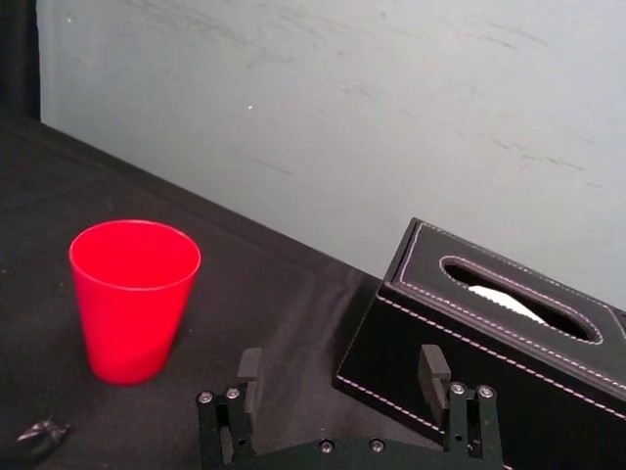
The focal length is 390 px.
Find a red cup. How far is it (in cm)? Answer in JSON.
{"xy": [135, 299], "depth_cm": 18.2}
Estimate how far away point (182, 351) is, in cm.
26.0
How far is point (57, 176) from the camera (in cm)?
39.0
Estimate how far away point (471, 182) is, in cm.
62.5
